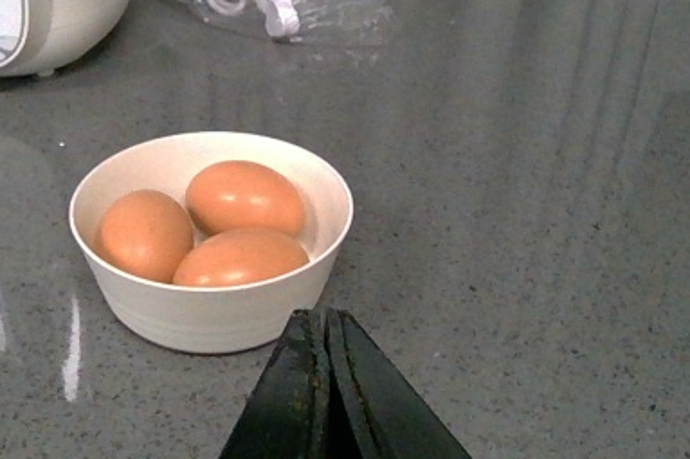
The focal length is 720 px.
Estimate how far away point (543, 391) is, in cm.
27.6
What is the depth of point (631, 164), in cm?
42.6
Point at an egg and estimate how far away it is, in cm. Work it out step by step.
Pixel: (145, 236)
Opposite edges: (104, 212), (186, 253)
Apparent size = sqrt((186 - 104)^2 + (253 - 212)^2) = 92 px
Physical size: about 4.1 cm
Distance from the camera = focal length * physical size / apparent size = 720 * 4.1 / 92 = 32.1 cm
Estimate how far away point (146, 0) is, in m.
0.698
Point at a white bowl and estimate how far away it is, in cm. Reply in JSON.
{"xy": [177, 317], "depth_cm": 27.0}
